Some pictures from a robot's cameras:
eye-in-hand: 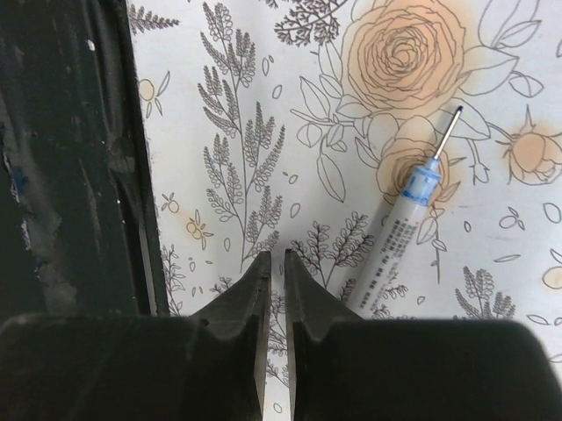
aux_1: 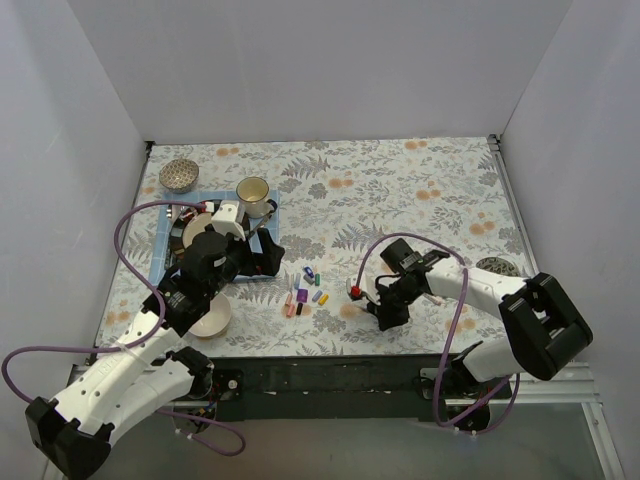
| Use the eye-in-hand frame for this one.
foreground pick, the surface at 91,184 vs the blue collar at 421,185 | The blue collar at 421,185 |
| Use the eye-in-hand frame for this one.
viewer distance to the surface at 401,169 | 13 centimetres |
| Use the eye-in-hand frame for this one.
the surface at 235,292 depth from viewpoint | 10 centimetres |
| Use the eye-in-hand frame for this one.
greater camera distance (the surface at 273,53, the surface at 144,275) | The surface at 144,275 |
